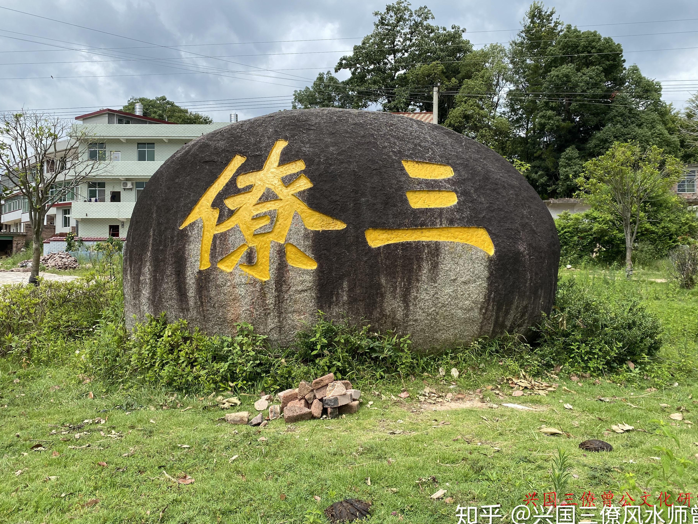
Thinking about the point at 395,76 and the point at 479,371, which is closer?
the point at 479,371

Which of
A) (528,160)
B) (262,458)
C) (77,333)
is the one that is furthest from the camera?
(528,160)

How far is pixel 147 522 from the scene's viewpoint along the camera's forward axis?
2.86 metres

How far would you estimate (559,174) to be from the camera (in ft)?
89.9

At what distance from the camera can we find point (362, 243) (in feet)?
18.0

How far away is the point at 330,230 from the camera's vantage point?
5.49 metres

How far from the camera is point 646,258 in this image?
1724cm

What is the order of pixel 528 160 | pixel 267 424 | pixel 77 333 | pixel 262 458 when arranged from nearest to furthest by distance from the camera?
pixel 262 458 → pixel 267 424 → pixel 77 333 → pixel 528 160

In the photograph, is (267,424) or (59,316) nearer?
(267,424)

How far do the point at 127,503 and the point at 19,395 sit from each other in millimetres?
3182

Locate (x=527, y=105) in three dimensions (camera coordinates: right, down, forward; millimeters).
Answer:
(11271, -9881, 29605)

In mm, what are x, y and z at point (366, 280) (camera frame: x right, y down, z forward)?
(207, 211, 5441)

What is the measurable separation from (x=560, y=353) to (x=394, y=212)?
2.76 meters

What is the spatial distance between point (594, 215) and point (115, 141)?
28.5 metres

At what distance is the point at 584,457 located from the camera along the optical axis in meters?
3.52

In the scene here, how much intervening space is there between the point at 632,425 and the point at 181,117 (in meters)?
41.1

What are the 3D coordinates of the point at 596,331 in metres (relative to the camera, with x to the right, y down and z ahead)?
(3.18, 0.89, 6.04)

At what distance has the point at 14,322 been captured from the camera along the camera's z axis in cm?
671

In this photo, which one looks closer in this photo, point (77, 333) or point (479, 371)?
point (479, 371)

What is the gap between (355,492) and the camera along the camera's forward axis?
3111mm

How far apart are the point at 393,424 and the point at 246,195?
3.06 metres

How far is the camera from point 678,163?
1739cm

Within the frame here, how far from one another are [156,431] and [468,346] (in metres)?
3.50
